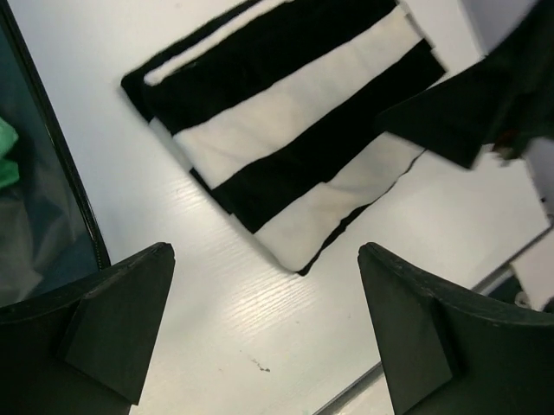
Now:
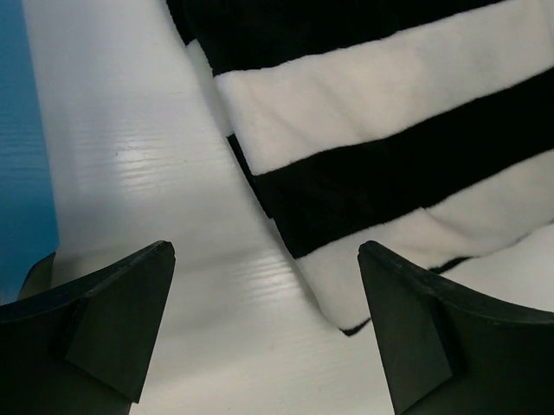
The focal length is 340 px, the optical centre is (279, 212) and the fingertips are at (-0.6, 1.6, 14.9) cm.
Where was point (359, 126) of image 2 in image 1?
[268, 143]
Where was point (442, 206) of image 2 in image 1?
[336, 178]
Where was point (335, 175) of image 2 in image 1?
[262, 176]
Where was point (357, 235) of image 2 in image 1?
[287, 208]
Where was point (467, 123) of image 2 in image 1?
[331, 125]
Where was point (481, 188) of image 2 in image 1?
[356, 162]
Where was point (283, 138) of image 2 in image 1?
[224, 161]
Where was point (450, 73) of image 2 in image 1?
[311, 99]
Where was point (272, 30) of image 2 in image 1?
[199, 101]
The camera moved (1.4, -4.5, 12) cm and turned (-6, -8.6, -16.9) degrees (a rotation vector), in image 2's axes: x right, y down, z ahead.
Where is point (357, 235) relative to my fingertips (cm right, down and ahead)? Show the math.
Same point in image 1: (287, 208)
Lens distortion: small
Without the rotation = (287, 208) rotated by (6, 8.6, 16.9) degrees = (344, 183)
Parallax in y = 183 − 235 = -52 px
Pixels from centre = 183 − 212 = -29 px
Depth = (focal length × move down − pixels from centre × move ahead) ÷ parallax = (340 × (-4.5) − (-29) × 12) ÷ (-52) = (-1530 − (-348)) ÷ (-52) = -1182 ÷ (-52) = 22.7 cm
Right of the camera = (x − centre x) × depth ÷ focal length = (357 − 279) × 22.7 ÷ 340 = 5.2 cm
Down from the camera = (y − centre y) × depth ÷ focal length = (235 − 212) × 22.7 ÷ 340 = 1.5 cm
From the fingertips = (right, down, depth) − fingertips = (5.2, 1.5, 22.7) − (-0.6, 1.6, 14.9) = (5.8, -0.1, 7.8) cm
If I closed now, would that point be between the fingertips? no
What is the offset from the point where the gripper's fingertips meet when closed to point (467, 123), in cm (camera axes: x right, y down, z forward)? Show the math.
Same point in image 1: (331, 125)
Lens distortion: small
Without the rotation = (331, 125) rotated by (6, 8.6, 16.9) degrees = (417, 110)
Parallax in x = 417 − 467 = -50 px
Pixels from centre = 417 − 279 = 138 px
Depth = (focal length × move right − pixels from centre × move ahead) ÷ parallax = (340 × 1.4 − 138 × 12) ÷ (-50) = (476 − 1656) ÷ (-50) = -1180 ÷ (-50) = 23.6 cm
Right of the camera ≈ 13.2 cm
Down from the camera ≈ -6.3 cm
From the fingertips = (right, down, depth) − fingertips = (13.2, -6.3, 23.6) − (-0.6, 1.6, 14.9) = (13.8, -7.9, 8.7) cm
If I closed now, would that point be between the fingertips? no
